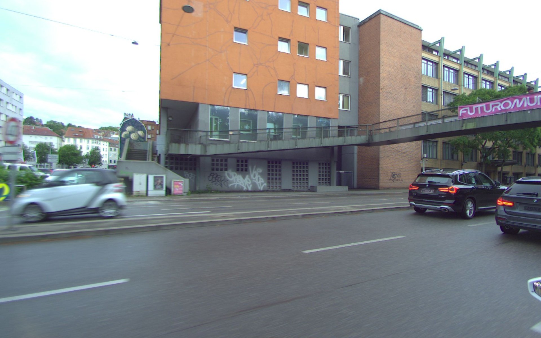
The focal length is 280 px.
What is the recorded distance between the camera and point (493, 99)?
61.2ft

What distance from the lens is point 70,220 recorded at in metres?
8.09

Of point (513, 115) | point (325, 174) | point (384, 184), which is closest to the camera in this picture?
point (513, 115)

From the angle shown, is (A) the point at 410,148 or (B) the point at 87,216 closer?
(B) the point at 87,216

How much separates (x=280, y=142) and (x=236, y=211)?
14.4m

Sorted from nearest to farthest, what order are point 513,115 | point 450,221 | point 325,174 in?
point 450,221
point 513,115
point 325,174

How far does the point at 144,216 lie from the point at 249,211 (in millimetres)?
3125

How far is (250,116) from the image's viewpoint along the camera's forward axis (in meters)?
26.3

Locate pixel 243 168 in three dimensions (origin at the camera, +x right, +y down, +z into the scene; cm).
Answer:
(-264, -20, 2539)

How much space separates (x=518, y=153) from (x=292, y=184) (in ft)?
194

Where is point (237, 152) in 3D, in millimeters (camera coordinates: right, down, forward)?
(-3178, -1621, 24992)

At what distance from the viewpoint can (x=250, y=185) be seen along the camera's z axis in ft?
83.9

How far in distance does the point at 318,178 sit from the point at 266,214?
20.7 meters

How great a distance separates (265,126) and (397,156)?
16622 mm

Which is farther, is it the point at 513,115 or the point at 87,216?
the point at 513,115

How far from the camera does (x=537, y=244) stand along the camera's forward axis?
218 inches

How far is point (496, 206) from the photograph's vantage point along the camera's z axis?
6131 mm

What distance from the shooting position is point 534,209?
217 inches

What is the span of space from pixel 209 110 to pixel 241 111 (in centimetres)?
285

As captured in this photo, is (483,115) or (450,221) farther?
(483,115)

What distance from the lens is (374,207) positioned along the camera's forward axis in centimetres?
1083

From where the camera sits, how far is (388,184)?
104 ft

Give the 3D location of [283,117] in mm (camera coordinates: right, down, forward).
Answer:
(1087, -4957, 26828)
